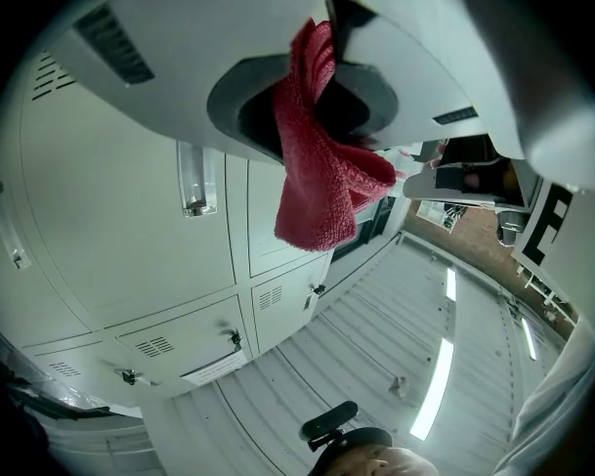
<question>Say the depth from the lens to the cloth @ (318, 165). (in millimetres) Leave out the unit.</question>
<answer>68</answer>
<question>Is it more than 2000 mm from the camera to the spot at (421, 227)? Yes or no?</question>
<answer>Yes.</answer>
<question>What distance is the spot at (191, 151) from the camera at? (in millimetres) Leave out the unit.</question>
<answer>128</answer>
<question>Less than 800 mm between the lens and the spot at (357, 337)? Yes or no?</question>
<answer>No.</answer>
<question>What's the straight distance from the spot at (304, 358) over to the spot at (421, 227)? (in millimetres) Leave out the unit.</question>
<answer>4387</answer>
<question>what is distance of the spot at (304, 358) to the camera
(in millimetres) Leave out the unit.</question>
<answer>1308</answer>
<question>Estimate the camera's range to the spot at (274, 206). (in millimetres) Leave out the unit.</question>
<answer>239</answer>
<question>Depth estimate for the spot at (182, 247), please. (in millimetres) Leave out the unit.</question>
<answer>168</answer>
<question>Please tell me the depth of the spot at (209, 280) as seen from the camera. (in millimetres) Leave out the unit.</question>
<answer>219</answer>
